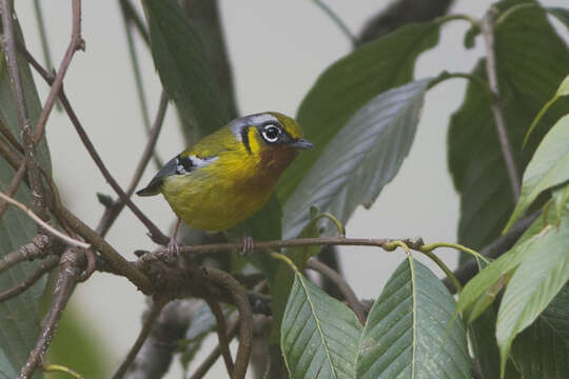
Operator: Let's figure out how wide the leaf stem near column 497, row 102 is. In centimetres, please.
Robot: 0.5 centimetres
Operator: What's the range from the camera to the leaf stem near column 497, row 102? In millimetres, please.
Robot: 676 millimetres
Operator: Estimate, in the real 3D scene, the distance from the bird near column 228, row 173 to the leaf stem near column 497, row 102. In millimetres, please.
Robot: 155 millimetres
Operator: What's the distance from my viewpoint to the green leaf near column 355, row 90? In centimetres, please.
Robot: 72.7 centimetres
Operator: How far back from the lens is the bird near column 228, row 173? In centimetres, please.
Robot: 67.2 centimetres
